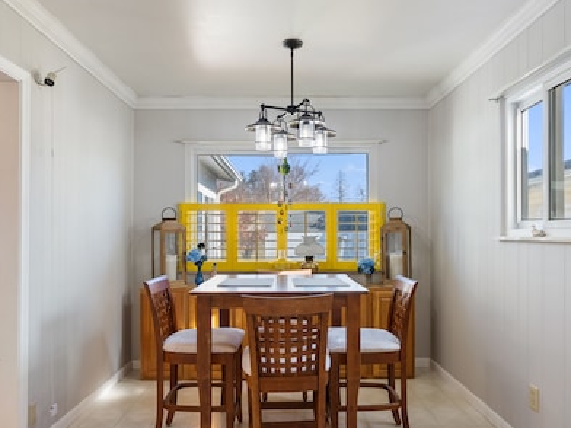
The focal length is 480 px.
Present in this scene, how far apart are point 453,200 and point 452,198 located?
0.11 feet

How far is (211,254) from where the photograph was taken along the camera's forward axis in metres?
4.49

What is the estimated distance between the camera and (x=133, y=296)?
14.5 feet

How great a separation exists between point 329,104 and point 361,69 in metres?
0.79

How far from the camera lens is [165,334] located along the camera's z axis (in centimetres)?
300

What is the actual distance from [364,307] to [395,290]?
1047 mm

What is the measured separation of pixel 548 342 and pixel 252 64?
8.76ft

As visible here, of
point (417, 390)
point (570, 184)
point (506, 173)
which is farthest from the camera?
point (417, 390)

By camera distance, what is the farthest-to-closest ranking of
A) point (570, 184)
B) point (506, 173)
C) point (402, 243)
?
1. point (402, 243)
2. point (506, 173)
3. point (570, 184)

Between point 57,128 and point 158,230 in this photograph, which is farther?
point 158,230

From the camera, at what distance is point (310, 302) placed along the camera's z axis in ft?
7.26

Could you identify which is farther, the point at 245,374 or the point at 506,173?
the point at 506,173

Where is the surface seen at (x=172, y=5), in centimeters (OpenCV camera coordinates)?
(-62, -114, 270)

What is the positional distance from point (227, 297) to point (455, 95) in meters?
2.51

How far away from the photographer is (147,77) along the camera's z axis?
13.0 feet

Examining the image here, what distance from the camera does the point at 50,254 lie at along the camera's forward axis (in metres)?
2.86

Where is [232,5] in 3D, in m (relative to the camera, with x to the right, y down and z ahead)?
(-0.29, -1.15, 2.70)

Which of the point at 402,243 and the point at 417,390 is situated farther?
the point at 402,243

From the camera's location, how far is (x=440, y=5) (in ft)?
8.88

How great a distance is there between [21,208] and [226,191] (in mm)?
2283

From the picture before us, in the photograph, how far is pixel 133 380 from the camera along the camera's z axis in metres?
4.06

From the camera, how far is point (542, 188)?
267 centimetres

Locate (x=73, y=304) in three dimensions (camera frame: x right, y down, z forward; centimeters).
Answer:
(-141, 61, 319)
